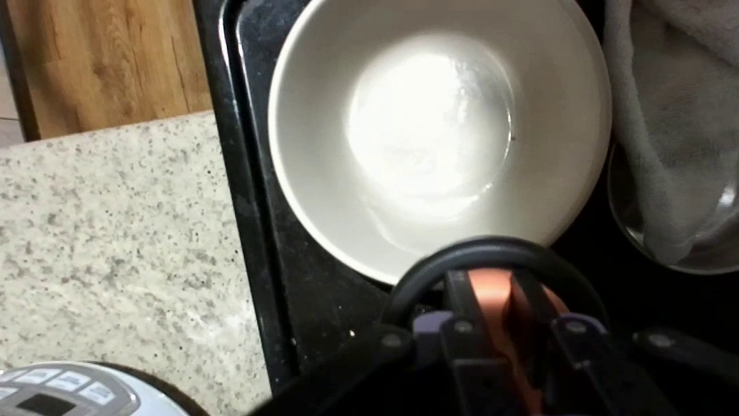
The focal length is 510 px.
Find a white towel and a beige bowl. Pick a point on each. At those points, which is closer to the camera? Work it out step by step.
White towel: at (700, 54), depth ≈ 25.1 cm
Beige bowl: at (440, 109), depth ≈ 29.9 cm
Compare the depths: 25.1 < 29.9
Answer: white towel
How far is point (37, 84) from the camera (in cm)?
126.8
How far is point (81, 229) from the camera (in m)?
0.399
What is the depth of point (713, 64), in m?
0.251
